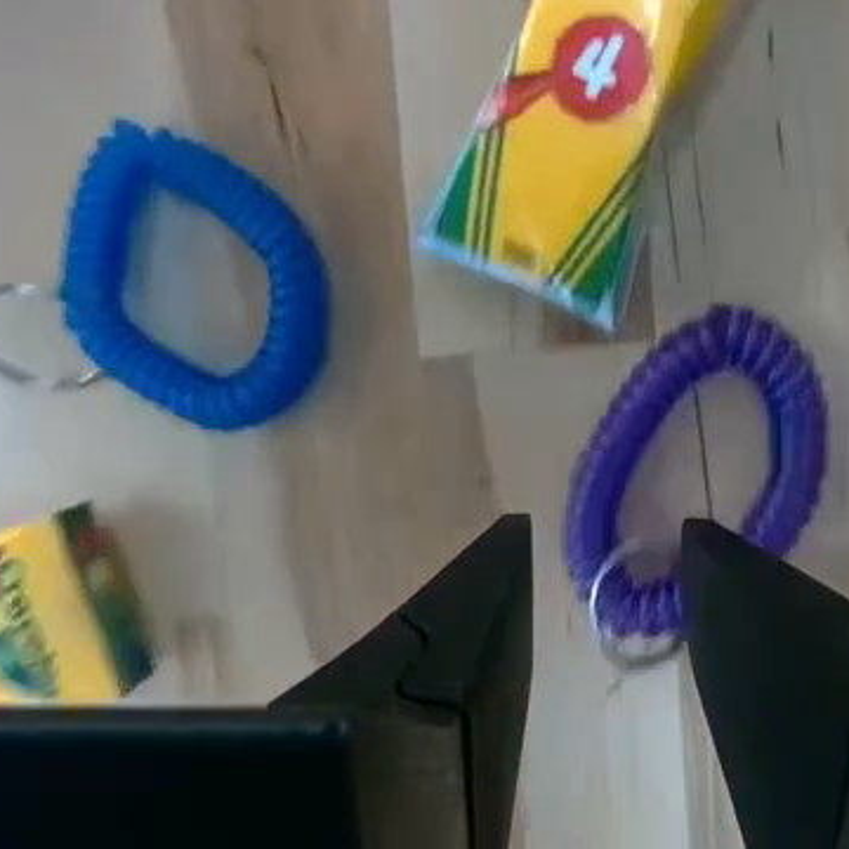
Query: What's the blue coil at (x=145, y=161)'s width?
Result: The blue coil at (x=145, y=161) has a width of 5.3 centimetres.
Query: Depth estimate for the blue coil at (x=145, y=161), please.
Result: The blue coil at (x=145, y=161) sits 13.9 centimetres from the camera.
